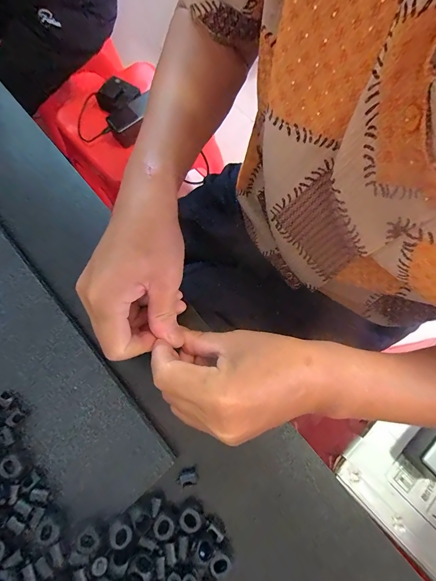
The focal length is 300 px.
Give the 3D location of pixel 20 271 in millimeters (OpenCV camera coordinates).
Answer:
(-180, -17, 266)

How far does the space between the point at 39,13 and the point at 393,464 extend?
1.145 meters

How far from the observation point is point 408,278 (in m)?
0.224

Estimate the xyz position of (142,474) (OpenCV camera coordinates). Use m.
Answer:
(-0.055, 0.134, 0.215)

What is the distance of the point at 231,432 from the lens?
180 mm

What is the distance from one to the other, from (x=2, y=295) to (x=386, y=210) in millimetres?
318

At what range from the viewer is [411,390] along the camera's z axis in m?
0.211

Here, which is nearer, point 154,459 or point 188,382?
point 188,382

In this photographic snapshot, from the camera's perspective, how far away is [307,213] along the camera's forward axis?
11.01 inches

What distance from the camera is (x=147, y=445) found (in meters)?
0.223

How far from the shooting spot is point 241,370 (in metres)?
0.187

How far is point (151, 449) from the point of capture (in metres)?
0.222

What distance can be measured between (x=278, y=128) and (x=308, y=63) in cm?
4.3

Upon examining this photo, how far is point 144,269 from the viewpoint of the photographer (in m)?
0.198

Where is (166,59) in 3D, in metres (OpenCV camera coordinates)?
(-0.047, -0.213, 0.271)

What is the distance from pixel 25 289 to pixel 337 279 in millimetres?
296

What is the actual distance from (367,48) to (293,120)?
5.7 centimetres

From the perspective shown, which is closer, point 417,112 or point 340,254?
point 417,112

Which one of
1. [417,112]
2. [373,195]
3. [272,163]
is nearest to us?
[417,112]

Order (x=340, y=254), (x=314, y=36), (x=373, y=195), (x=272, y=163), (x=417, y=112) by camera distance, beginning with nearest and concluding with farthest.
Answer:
(x=417, y=112), (x=314, y=36), (x=373, y=195), (x=272, y=163), (x=340, y=254)

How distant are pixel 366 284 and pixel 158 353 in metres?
0.213

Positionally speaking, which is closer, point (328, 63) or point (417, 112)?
point (417, 112)

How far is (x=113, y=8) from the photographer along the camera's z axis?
2.482ft
